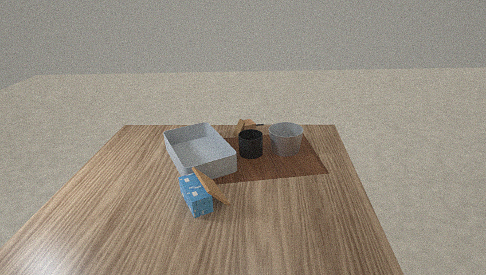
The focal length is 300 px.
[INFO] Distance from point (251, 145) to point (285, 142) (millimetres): 122
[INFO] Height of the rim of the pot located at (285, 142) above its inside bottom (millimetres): 80
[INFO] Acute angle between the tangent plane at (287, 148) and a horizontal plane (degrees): 81
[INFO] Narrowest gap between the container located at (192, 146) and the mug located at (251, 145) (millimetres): 47
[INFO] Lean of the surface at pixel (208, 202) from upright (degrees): 0
